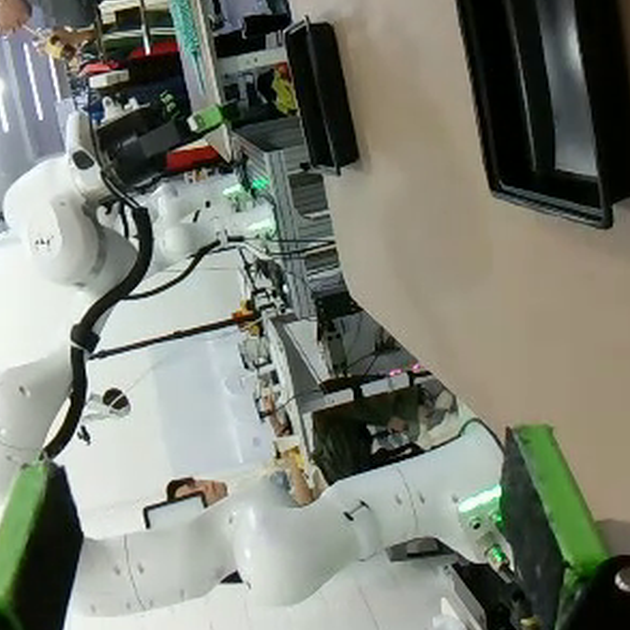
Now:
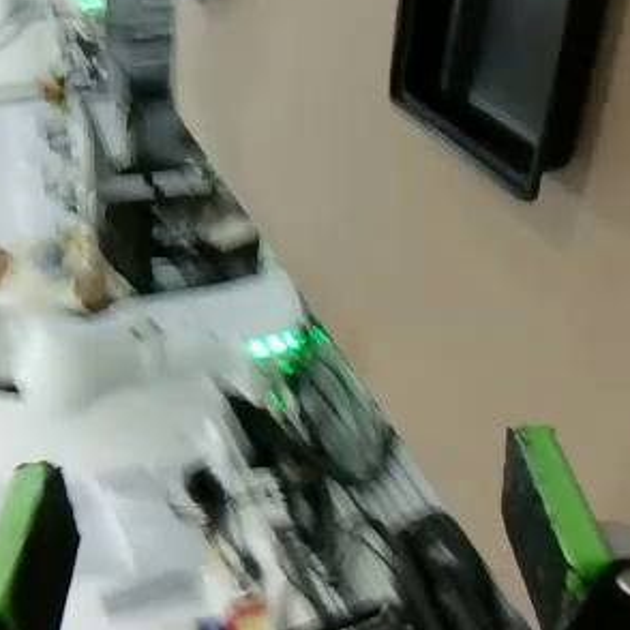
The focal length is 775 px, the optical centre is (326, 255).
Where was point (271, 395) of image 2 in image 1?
[489, 550]
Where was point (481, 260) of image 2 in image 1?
[602, 311]
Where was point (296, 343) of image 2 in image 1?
[499, 487]
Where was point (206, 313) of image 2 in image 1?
[412, 481]
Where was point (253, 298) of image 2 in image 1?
[456, 458]
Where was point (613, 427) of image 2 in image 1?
out of view
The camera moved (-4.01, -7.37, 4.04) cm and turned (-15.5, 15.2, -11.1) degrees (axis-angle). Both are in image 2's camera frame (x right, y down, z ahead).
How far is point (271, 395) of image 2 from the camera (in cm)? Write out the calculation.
In image 1: (489, 550)
Lens distortion: too large to triangulate
Depth ~ 106.0 cm
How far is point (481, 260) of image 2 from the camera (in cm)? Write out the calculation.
In image 1: (602, 311)
Lens distortion: too large to triangulate
Depth ~ 42.4 cm
